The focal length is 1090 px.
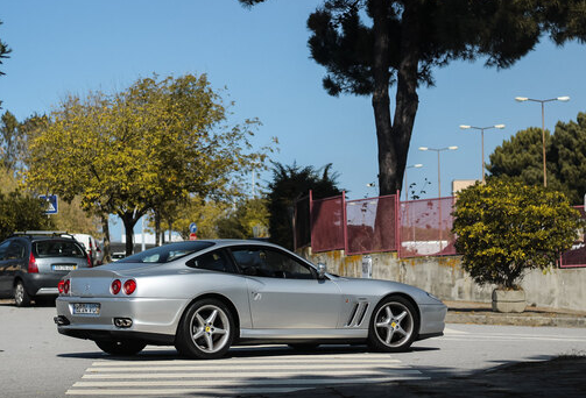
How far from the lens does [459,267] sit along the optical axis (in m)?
27.8

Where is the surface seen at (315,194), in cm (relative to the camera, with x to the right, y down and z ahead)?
(76, -14, 3735)

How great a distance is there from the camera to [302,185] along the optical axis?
3829 cm

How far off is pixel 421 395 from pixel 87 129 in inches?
1465

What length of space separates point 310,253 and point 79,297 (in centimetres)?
2006

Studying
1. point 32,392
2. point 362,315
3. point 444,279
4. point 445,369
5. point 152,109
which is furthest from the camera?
point 152,109

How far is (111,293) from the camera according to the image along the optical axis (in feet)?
39.0

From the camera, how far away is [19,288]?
2504 cm

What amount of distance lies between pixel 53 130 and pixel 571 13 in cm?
2180

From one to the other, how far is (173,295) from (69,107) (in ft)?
130

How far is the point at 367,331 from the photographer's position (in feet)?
43.1

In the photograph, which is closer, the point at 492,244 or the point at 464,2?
the point at 492,244

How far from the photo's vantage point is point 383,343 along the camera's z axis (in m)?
13.2

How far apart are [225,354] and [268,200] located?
2788 cm

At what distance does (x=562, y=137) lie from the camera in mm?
76202

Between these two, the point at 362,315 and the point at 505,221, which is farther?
the point at 505,221

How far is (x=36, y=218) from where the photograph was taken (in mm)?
41886

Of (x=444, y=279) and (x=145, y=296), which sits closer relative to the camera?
(x=145, y=296)

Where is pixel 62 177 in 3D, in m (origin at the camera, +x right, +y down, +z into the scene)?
(-8.76, -0.82, 41.27)

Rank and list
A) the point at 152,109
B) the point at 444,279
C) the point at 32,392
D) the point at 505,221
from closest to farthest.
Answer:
the point at 32,392
the point at 505,221
the point at 444,279
the point at 152,109

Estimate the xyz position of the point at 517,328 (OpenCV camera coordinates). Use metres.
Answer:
(3.95, 2.28, 19.07)

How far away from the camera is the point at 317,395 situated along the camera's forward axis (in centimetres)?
819

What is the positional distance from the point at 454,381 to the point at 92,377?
3558 millimetres
